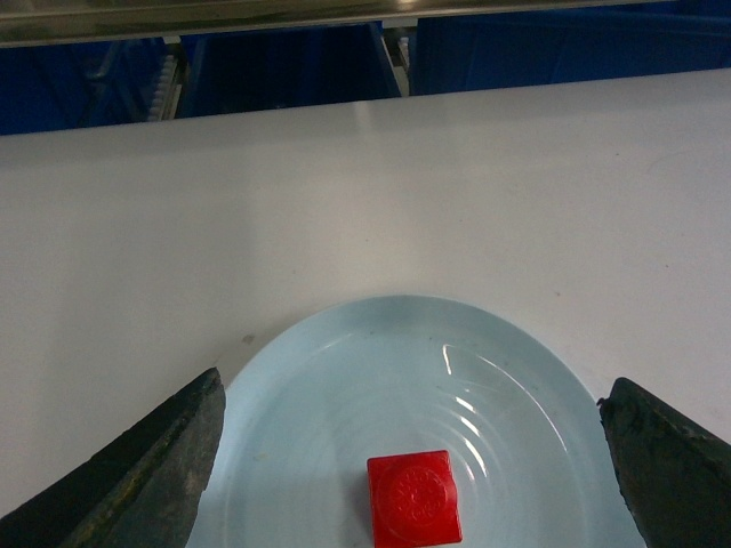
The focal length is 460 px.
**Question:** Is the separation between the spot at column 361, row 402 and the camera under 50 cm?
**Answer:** Yes

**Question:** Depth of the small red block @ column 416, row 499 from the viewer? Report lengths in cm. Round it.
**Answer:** 15

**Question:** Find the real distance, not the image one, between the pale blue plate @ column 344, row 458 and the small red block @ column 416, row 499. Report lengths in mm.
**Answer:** 61

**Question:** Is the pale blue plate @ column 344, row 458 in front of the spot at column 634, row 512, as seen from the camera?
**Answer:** No

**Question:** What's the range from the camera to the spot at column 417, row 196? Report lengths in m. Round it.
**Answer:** 0.29

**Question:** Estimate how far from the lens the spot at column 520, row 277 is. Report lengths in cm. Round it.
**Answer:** 26

